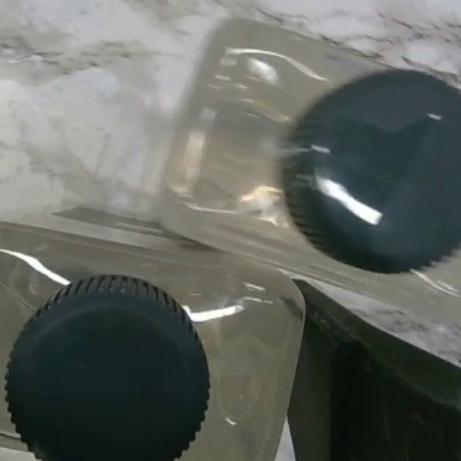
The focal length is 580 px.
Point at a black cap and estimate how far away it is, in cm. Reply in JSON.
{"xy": [107, 383], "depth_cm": 8.7}
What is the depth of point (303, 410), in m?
0.12
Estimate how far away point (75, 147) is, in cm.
27.3
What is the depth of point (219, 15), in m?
0.27
